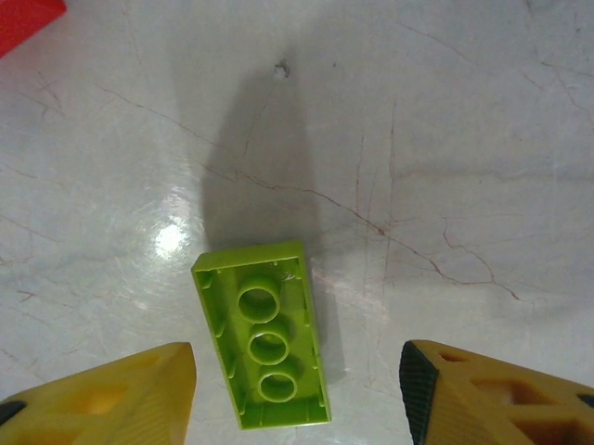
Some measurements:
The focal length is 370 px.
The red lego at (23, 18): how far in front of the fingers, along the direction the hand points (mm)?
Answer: Approx. 31 mm.
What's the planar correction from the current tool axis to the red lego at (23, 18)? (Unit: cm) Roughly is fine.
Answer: To line the gripper up with the red lego at (23, 18) in its own frame, it should move 7 cm to the left and 8 cm up.
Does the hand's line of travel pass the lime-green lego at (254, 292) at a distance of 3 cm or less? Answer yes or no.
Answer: yes
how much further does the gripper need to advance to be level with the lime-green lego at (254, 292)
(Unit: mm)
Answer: 21 mm more.
